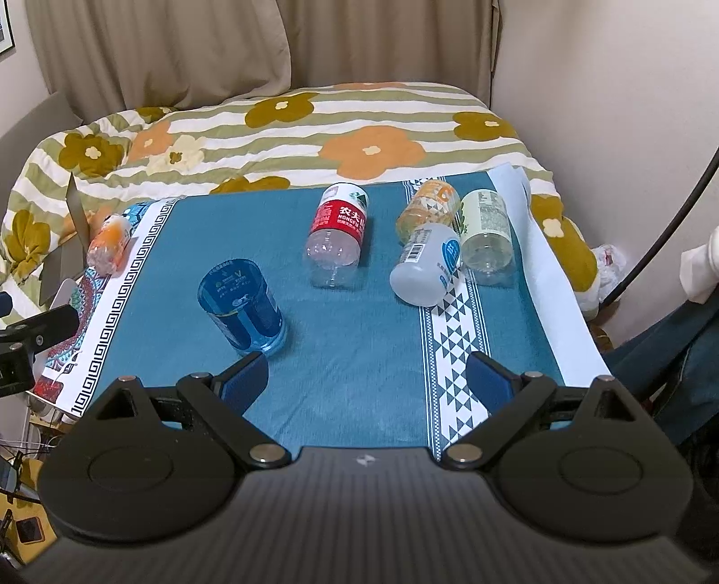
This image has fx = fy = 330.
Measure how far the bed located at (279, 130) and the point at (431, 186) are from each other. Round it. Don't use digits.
seventy-eight centimetres

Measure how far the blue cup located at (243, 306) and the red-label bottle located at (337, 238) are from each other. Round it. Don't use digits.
thirteen centimetres

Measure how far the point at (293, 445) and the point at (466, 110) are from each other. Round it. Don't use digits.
one hundred sixteen centimetres

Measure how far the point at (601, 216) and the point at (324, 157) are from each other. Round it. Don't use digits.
seventy-nine centimetres

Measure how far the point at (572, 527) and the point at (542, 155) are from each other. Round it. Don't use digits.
one hundred twenty-three centimetres

